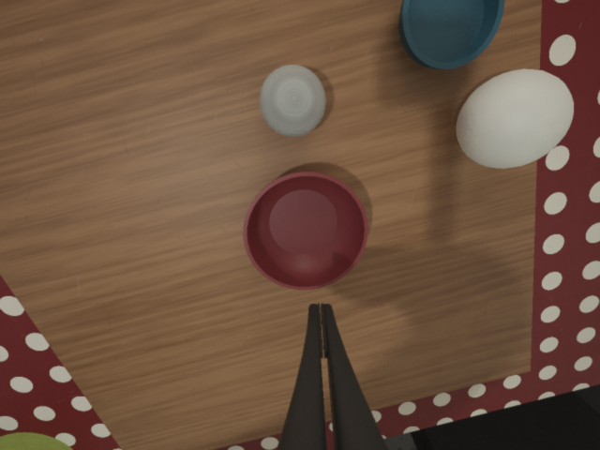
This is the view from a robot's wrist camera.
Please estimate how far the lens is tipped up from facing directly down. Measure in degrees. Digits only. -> 19
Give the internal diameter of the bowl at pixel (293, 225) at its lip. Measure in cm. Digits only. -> 7.9
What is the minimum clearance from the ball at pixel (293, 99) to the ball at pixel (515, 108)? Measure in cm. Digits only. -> 8.6
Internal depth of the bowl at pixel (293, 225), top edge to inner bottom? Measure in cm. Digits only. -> 2.6
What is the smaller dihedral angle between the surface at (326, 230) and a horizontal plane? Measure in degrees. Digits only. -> 0
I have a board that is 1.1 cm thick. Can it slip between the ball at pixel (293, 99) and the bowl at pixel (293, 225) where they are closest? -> yes
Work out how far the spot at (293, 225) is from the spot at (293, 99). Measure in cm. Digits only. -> 9.2
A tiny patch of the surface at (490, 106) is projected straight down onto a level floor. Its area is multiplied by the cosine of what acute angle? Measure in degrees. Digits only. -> 63
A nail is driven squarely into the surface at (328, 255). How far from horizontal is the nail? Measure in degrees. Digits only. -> 45
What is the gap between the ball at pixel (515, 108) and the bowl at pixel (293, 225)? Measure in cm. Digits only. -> 7.4
